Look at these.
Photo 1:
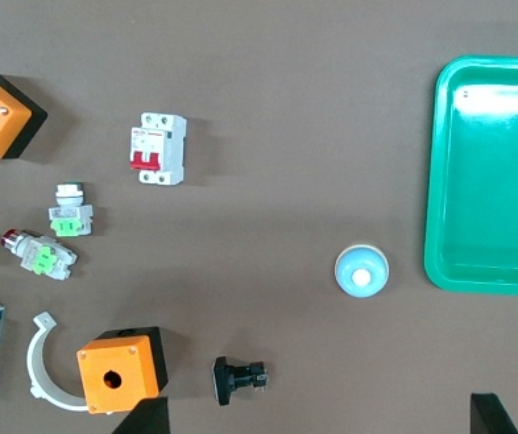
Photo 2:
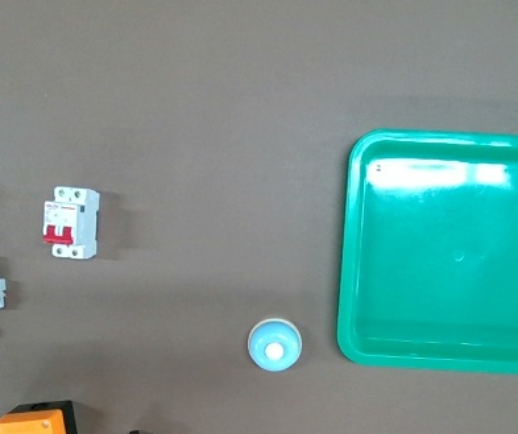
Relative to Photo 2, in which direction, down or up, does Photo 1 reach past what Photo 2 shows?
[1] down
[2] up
[1] down
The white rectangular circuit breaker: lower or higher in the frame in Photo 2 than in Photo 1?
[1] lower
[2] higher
[1] lower
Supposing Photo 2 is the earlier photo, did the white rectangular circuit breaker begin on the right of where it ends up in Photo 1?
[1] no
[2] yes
[1] no
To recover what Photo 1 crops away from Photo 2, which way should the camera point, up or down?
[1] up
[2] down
[1] up
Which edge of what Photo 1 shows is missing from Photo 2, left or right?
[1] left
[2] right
[1] left
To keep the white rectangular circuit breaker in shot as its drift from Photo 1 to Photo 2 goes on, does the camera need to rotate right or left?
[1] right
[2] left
[2] left
